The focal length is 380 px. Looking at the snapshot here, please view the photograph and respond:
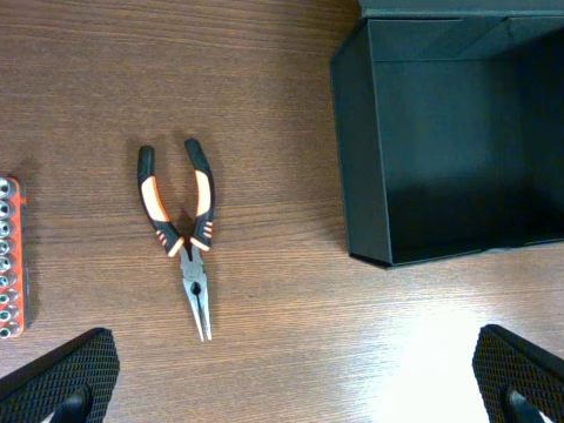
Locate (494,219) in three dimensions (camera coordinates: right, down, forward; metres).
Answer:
(0.212, 0.008, 0.370)

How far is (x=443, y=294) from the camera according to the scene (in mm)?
363

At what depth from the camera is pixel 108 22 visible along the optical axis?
317 millimetres

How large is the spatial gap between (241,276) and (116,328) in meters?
0.108

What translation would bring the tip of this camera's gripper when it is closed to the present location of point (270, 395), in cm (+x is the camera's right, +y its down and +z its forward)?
(-1.3, 12.8, 24.0)

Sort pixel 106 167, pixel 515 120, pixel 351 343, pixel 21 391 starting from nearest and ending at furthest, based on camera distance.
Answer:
1. pixel 21 391
2. pixel 106 167
3. pixel 351 343
4. pixel 515 120

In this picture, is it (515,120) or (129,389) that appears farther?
(515,120)

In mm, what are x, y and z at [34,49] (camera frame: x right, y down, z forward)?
(-195, -128, 308)

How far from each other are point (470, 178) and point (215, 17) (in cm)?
28.0

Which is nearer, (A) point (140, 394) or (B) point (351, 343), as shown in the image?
(A) point (140, 394)

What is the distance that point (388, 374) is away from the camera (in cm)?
35.3

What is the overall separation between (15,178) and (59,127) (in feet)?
0.167

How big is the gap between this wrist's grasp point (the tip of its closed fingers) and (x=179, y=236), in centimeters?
23.1

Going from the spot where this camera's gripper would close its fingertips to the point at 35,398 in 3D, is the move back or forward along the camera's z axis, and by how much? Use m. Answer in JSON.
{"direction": "back", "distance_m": 0.026}

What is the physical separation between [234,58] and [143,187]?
13.6cm

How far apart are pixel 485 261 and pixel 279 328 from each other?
21.6 centimetres

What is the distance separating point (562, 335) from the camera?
385 millimetres

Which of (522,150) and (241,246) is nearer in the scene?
(241,246)

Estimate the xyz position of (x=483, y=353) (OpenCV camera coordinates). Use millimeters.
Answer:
(49, 35, 90)

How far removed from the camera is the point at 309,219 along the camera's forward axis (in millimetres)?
342

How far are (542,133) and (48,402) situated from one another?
0.419m

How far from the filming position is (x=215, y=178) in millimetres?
329

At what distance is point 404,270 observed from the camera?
1.171 feet

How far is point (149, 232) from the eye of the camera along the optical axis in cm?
32.0

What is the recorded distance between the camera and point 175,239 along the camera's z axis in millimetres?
307

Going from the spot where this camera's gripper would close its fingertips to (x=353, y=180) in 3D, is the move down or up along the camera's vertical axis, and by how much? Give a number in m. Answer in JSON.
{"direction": "up", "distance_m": 0.060}

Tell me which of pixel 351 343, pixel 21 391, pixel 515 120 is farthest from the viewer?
pixel 515 120
